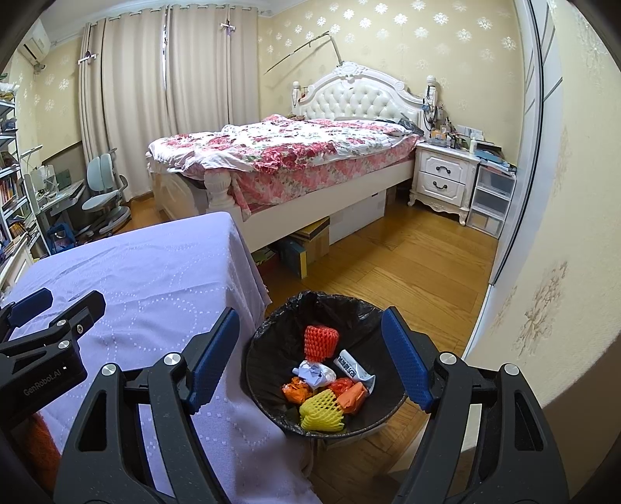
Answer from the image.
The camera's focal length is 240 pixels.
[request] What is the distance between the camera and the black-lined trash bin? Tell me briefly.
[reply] 40 centimetres, roughly.
